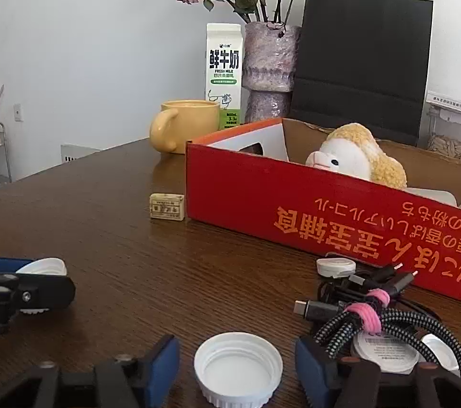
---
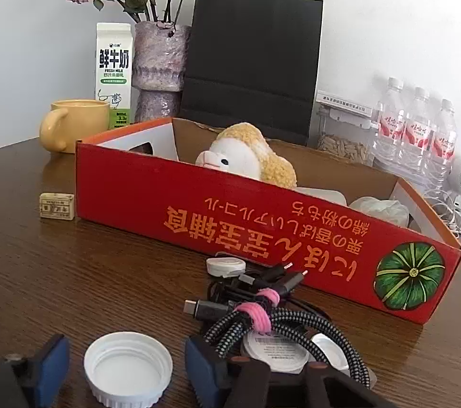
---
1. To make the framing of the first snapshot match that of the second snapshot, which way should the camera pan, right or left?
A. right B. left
A.
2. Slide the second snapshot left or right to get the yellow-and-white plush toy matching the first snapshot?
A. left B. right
B.
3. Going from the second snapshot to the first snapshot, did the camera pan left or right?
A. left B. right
A.
